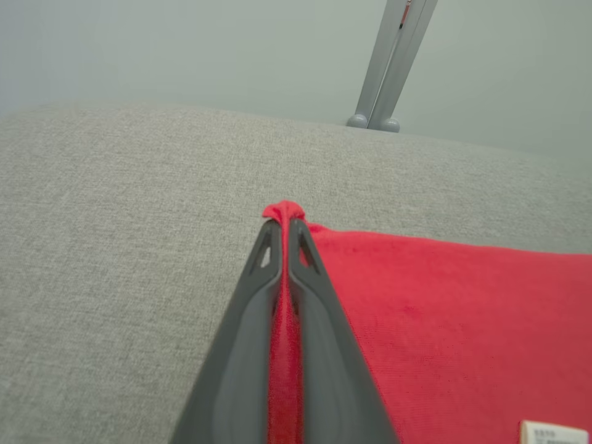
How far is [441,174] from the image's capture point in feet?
0.798

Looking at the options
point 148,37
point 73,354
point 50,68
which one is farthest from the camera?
point 50,68

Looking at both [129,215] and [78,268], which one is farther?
[129,215]

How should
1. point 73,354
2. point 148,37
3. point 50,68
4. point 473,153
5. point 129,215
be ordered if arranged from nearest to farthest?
point 73,354, point 129,215, point 473,153, point 148,37, point 50,68

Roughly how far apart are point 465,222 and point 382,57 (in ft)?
1.379

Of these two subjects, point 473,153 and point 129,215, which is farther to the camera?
point 473,153

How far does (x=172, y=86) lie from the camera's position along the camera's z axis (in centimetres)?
55.6

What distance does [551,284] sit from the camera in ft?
0.497

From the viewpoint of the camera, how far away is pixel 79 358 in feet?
0.383

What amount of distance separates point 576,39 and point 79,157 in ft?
2.346

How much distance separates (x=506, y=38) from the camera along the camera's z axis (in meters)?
0.481

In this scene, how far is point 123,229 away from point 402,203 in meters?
0.177

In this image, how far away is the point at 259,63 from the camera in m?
0.522

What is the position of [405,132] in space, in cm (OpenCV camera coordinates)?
(22.2, -18.4, 61.4)

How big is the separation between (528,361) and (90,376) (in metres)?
0.179

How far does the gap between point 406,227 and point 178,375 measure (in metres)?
0.149

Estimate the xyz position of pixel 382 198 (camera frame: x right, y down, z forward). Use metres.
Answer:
(0.059, -0.017, 0.209)

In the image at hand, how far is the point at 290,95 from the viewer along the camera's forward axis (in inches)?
22.24

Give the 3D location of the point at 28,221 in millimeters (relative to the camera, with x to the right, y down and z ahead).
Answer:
(-154, 0, 158)

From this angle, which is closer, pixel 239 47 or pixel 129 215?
pixel 129 215

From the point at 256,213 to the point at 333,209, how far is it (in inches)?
1.94

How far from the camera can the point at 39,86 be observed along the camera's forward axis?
1.823ft

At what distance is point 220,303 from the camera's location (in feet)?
0.463
